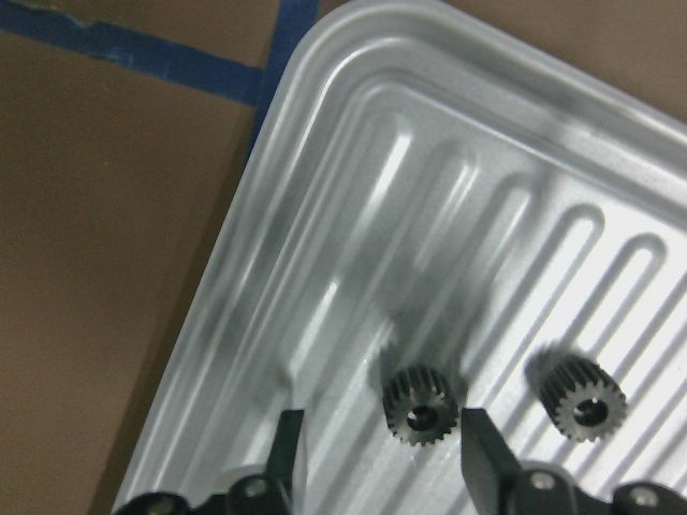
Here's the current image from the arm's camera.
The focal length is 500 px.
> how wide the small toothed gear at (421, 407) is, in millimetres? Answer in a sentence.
The estimated width of the small toothed gear at (421, 407) is 20 millimetres.
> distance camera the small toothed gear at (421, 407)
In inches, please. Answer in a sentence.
Seen from the camera, the small toothed gear at (421, 407) lies at a depth of 5.8 inches.
